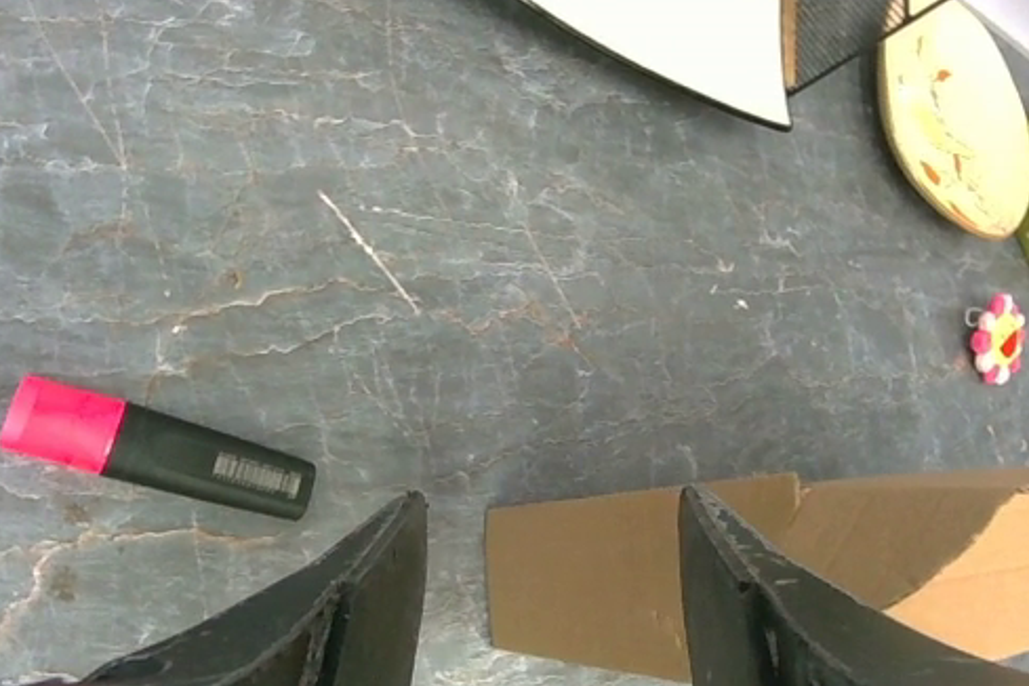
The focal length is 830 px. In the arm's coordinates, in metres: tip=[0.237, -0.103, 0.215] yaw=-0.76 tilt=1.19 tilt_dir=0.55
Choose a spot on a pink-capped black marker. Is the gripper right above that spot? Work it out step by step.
Pink-capped black marker: at (66, 426)
Spot straight below the gripper: (263, 561)
Error right in the picture ~ -0.073 m
Error up in the picture ~ 0.042 m
Picture right, in the arm's axes = (cos(yaw), sin(yaw)) = (cos(-0.76), sin(-0.76)) = (0.725, -0.689)
Picture up, in the arm's axes = (-sin(yaw), cos(yaw)) = (0.689, 0.725)
Move = error right * picture right + error up * picture up = -0.073 * (0.725, -0.689) + 0.042 * (0.689, 0.725) = (-0.024, 0.081) m
Target = tip + move = (0.237, -0.103) + (-0.024, 0.081) = (0.213, -0.022) m
Length of the move = sqrt((-0.024)**2 + 0.081**2) = 0.084 m
Lined up (within 0.02 m)? 0.084 >= 0.02, so no
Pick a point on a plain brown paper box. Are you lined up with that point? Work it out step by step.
Plain brown paper box: at (1000, 562)
Spot straight below the gripper: (263, 561)
Error right in the picture ~ 0.192 m
Error up in the picture ~ -0.003 m
Picture right, in the arm's axes = (cos(yaw), sin(yaw)) = (cos(-0.76), sin(-0.76)) = (0.725, -0.689)
Picture up, in the arm's axes = (-sin(yaw), cos(yaw)) = (0.689, 0.725)
Move = error right * picture right + error up * picture up = 0.192 * (0.725, -0.689) + (-0.003) * (0.689, 0.725) = (0.137, -0.134) m
Target = tip + move = (0.237, -0.103) + (0.137, -0.134) = (0.374, -0.237) m
Length of the move = sqrt(0.137**2 + (-0.134)**2) = 0.192 m
Lined up (within 0.02 m)? 0.192 >= 0.02, so no
